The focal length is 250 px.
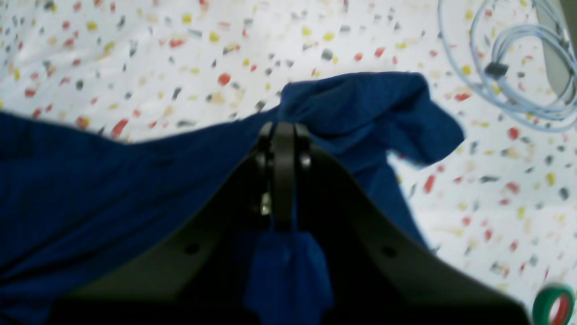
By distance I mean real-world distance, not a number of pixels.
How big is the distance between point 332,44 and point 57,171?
30.0 centimetres

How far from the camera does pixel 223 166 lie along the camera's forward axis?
23.7 cm

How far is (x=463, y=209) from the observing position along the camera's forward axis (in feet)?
0.801

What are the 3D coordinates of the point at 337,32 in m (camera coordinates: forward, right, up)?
(0.272, 0.053, 0.143)

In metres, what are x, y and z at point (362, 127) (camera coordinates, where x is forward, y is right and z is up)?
(0.223, 0.066, 0.032)

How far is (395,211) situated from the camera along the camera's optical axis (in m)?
0.238

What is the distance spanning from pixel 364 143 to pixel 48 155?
29.5 cm

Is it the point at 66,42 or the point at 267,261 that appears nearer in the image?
the point at 267,261

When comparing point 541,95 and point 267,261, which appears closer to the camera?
point 267,261

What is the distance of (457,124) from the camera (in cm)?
25.3

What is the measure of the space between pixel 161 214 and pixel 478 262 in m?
0.303

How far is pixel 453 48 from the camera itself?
0.276 m

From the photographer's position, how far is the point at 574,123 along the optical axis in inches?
10.54

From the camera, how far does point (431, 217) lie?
241mm

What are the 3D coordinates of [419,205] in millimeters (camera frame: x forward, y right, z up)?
(242, 128, -42)

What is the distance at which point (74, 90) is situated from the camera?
242 millimetres

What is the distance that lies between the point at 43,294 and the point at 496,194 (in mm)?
432

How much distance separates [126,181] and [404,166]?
267 mm

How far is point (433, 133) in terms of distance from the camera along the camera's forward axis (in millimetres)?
242

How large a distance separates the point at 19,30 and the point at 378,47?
379mm
